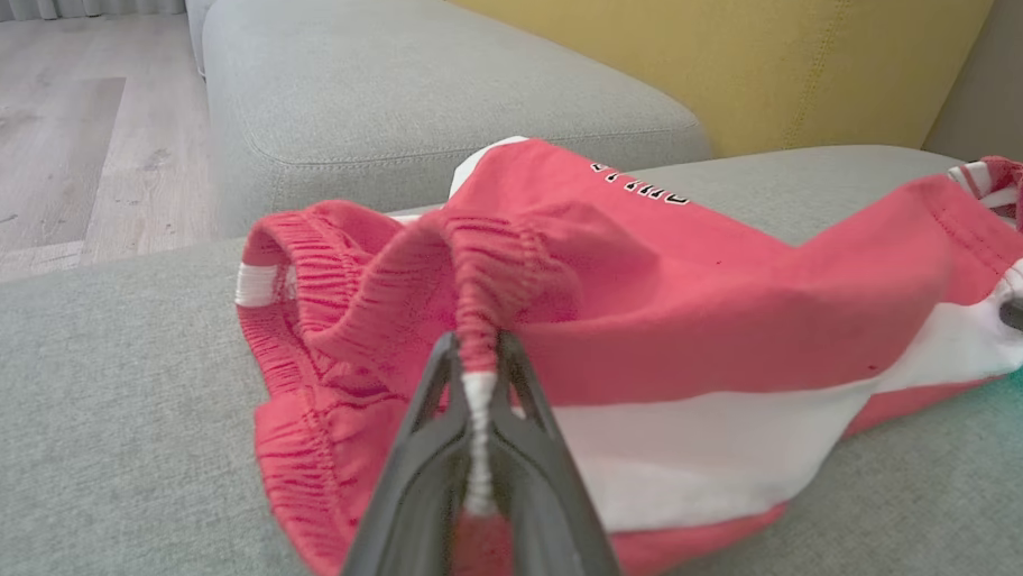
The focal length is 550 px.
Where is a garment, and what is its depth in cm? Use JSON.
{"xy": [727, 346], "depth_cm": 14.3}
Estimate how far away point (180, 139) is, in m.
1.40
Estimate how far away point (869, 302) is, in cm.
17.4
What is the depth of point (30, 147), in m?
1.32
